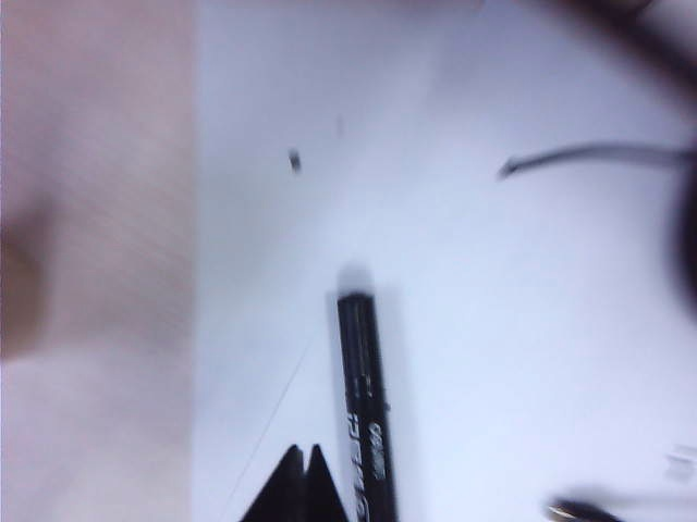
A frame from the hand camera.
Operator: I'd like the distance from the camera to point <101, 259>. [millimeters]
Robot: Around 201 millimeters.
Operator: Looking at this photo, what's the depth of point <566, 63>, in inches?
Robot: Around 7.6 inches.
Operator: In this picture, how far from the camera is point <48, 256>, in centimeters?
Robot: Point <48, 256> sits about 20.0 centimeters away.
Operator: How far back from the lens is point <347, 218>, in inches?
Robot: The depth is 7.9 inches.
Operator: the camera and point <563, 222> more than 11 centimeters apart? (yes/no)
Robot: Yes
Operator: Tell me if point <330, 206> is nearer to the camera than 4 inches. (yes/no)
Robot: No
